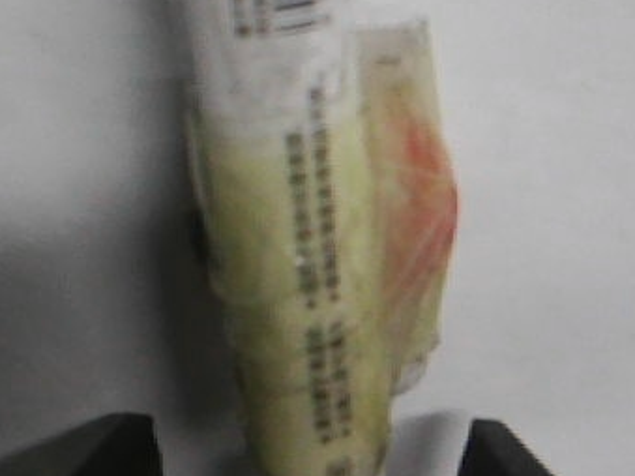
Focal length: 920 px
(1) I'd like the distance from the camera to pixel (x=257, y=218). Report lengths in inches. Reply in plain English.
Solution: From where the picture was taken, pixel (x=257, y=218) is about 3.4 inches away.
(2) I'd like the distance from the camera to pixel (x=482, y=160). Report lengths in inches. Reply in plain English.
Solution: From where the picture was taken, pixel (x=482, y=160) is about 4.5 inches away.
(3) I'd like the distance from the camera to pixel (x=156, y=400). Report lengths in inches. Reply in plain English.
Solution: From where the picture was taken, pixel (x=156, y=400) is about 4.9 inches away.
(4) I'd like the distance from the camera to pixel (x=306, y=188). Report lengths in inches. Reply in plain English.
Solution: From where the picture was taken, pixel (x=306, y=188) is about 3.4 inches away.
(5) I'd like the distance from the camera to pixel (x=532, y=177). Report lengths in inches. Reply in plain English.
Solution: From where the picture was taken, pixel (x=532, y=177) is about 4.6 inches away.
